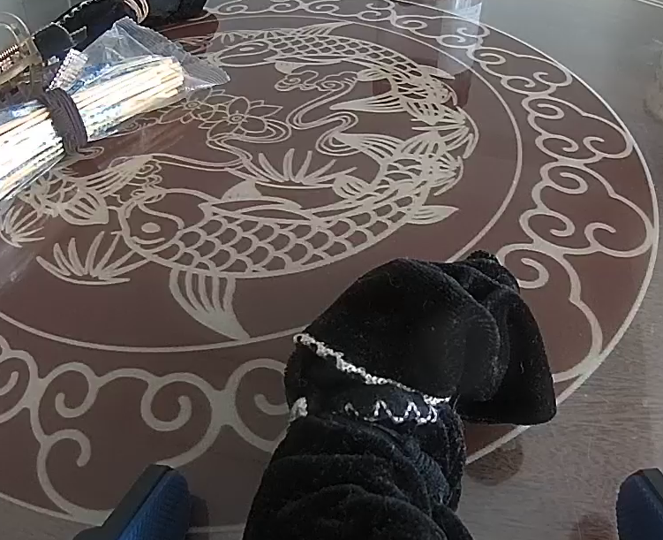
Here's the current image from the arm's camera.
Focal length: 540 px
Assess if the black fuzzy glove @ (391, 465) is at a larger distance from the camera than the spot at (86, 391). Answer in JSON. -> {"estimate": false}
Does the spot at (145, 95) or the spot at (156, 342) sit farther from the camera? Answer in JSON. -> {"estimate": "spot at (145, 95)"}
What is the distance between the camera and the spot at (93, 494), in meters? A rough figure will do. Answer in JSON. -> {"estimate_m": 0.12}
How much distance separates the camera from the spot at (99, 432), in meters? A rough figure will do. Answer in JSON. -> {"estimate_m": 0.13}
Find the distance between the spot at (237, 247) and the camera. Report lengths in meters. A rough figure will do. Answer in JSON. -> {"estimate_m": 0.17}
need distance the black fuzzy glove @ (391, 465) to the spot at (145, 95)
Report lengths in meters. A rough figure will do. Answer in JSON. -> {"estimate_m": 0.20}
